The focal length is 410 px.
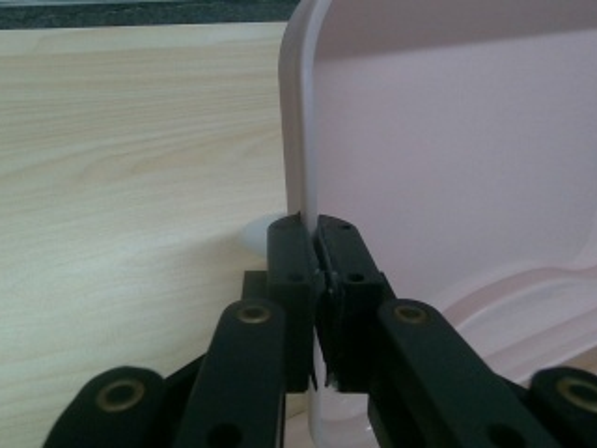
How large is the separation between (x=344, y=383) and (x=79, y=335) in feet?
0.700

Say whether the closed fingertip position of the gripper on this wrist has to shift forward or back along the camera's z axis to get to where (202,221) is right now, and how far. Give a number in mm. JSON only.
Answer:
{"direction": "forward", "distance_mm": 164}

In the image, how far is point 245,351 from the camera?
6.3 centimetres

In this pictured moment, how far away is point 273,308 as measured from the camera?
0.243 ft

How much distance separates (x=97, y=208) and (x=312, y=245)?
0.673 feet

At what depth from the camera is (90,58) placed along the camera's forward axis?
278 mm

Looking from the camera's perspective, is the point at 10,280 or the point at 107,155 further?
the point at 107,155

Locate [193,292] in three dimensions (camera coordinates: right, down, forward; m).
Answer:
(-0.071, 0.045, 0.266)

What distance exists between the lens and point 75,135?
263 mm

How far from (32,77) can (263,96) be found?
16.2cm

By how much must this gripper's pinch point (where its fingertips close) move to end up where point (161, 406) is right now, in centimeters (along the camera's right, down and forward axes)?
(-2.1, 1.8, -5.8)

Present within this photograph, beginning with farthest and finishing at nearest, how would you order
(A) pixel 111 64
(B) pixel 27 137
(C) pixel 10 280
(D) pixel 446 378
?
(A) pixel 111 64
(B) pixel 27 137
(C) pixel 10 280
(D) pixel 446 378

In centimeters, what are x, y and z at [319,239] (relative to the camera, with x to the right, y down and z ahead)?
(0.5, 0.4, 10.4)

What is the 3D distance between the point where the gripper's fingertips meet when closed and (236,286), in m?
0.171

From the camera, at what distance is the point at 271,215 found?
0.295m

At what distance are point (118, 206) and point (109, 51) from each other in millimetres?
116

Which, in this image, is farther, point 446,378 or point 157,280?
point 157,280

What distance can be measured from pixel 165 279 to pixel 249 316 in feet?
0.674

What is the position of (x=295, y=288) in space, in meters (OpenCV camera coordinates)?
(-0.001, 0.013, 0.080)

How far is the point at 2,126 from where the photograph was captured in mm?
249

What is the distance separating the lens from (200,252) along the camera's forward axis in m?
0.273

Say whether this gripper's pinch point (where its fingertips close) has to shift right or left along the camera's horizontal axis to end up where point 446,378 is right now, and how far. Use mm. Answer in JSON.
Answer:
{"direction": "right", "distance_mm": 19}

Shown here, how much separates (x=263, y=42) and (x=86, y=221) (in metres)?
0.195

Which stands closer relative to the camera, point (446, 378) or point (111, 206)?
point (446, 378)

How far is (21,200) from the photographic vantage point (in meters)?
0.244

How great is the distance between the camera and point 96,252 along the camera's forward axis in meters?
0.251

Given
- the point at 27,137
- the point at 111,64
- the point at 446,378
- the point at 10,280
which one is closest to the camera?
the point at 446,378
